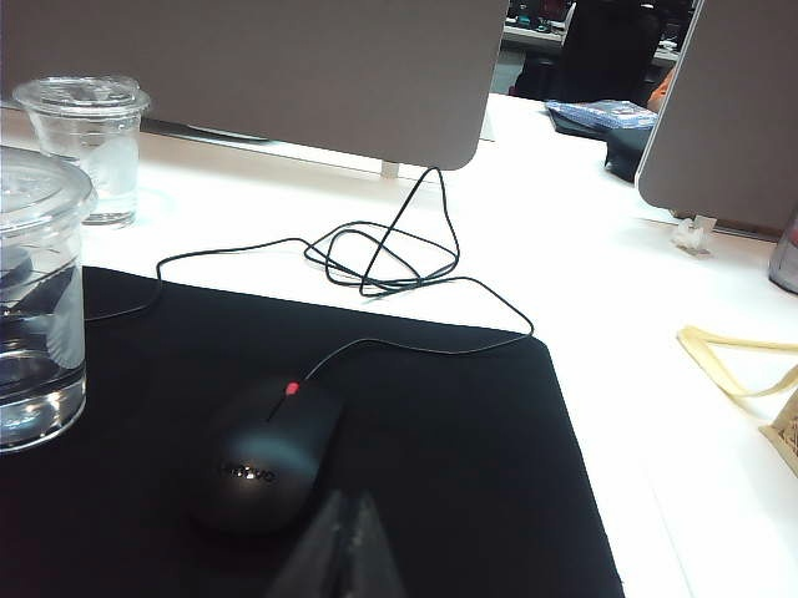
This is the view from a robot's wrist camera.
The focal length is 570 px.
> Which way is the coffee cup @ [38, 300] from the fingertips, left or right, and how far? Use centimeters. Use signs: + is right.
-15.0
> What forward distance along the gripper's axis separates the fingertips from the black mouse @ [263, 455]? Use centimeters.
11.8
> Looking at the gripper, is the black mouse @ [263, 455] off to its left or its right?
left
> Along the viewing direction, how far away is the coffee cup @ [38, 300]? Use centimeters.
24.1
